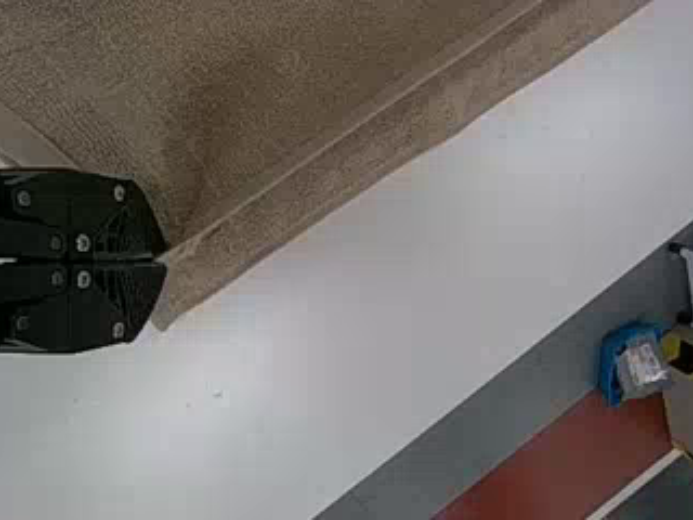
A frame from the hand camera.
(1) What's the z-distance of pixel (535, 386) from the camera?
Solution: 182.2 centimeters
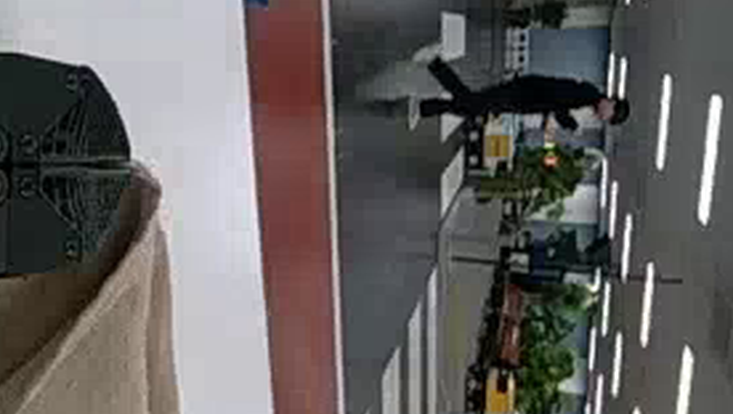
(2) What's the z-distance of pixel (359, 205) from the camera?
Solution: 385.8 centimeters
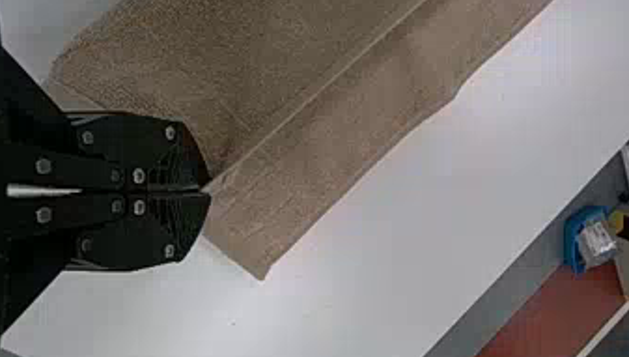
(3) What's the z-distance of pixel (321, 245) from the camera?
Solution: 34.7 centimeters
